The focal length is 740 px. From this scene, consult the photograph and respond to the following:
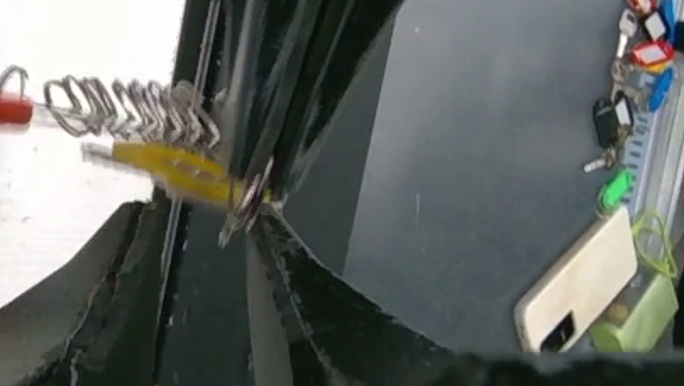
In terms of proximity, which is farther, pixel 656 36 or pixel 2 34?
pixel 656 36

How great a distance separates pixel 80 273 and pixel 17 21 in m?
0.269

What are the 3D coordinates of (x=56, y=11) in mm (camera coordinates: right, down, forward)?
(-139, -88, 336)

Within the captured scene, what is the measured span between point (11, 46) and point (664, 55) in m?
0.607

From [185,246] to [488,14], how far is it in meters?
0.295

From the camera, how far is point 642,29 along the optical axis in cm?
71.0

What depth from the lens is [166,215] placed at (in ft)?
1.326

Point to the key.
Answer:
[168,163]

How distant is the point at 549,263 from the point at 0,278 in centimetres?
48.5

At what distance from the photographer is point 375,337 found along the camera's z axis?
0.083 m

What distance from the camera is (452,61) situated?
54.6 centimetres

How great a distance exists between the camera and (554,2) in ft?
2.021

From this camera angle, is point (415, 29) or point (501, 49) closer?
point (415, 29)

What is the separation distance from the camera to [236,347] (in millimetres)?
455

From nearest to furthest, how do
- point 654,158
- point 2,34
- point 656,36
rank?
point 2,34 → point 656,36 → point 654,158

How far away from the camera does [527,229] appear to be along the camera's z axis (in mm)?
653

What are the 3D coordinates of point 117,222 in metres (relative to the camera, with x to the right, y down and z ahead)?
(-0.039, 0.005, 0.125)

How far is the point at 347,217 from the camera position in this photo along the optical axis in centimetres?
50.3
